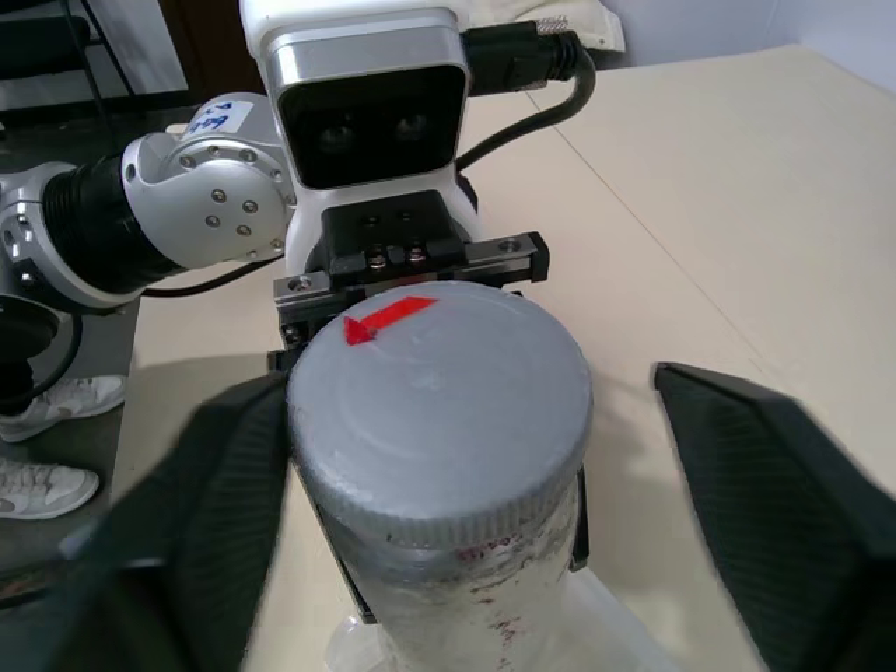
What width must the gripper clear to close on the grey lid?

0.05 m

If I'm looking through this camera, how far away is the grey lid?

0.08 m

